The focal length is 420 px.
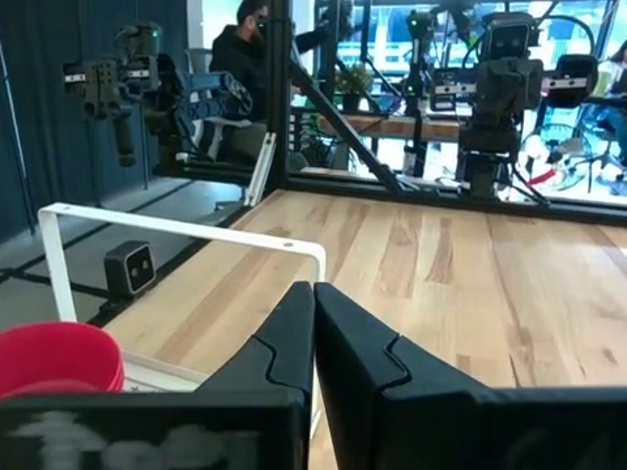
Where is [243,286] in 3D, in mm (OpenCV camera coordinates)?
(-79, 58, 475)

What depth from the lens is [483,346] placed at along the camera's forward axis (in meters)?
0.395

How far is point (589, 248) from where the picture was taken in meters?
0.612

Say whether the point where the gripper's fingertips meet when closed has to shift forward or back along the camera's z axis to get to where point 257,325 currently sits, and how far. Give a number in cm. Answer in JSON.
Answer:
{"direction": "forward", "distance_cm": 29.7}

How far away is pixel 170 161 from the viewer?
0.889m

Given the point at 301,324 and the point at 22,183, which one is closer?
the point at 301,324

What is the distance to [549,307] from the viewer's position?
1.520ft

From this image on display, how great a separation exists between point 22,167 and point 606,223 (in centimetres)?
255.0

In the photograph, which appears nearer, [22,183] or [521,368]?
[521,368]

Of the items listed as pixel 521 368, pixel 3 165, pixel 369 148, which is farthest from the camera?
pixel 3 165

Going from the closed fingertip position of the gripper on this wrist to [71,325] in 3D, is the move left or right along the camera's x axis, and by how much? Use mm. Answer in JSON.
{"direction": "left", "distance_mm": 171}

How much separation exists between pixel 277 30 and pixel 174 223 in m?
0.561

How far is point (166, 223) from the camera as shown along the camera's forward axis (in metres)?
0.271

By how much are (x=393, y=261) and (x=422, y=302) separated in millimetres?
97

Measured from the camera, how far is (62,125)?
2.385 m

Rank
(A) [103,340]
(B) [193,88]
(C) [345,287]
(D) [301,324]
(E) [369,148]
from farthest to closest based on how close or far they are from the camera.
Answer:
(B) [193,88]
(E) [369,148]
(C) [345,287]
(A) [103,340]
(D) [301,324]

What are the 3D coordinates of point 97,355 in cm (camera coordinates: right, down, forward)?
(-14.9, 8.3, 28.1)

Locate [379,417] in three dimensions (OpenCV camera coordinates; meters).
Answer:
(0.010, 0.027, 0.064)

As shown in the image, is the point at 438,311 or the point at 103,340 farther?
the point at 438,311

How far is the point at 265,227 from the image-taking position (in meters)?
0.637

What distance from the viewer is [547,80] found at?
545 mm

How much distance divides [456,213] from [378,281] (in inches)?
11.76

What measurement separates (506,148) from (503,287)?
0.286m

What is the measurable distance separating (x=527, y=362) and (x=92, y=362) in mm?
351

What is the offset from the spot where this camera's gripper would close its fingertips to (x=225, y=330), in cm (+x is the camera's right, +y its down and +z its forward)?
(-8.6, 7.2, 28.5)

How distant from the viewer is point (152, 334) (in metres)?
0.384

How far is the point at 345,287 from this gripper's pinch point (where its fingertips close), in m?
0.378
